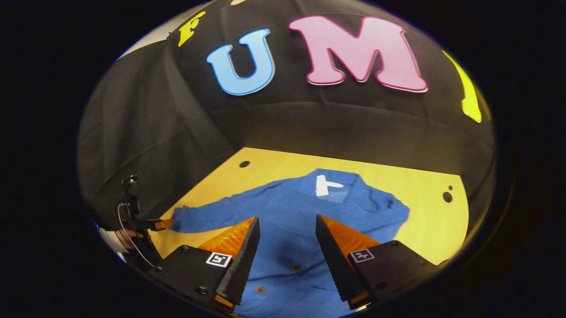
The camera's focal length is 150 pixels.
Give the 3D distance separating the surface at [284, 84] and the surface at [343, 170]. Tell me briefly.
Approximately 399 millimeters.
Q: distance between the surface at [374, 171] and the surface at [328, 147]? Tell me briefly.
Roughly 204 millimeters in a straight line.
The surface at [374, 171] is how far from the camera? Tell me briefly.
Roughly 425 millimeters.
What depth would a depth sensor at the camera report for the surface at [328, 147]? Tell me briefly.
529 millimeters, roughly.
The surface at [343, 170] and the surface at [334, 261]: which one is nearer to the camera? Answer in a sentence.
The surface at [334, 261] is nearer.
